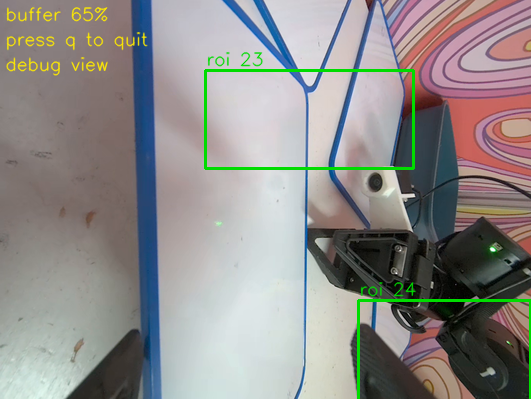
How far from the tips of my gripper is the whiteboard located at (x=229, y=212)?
11.5 centimeters
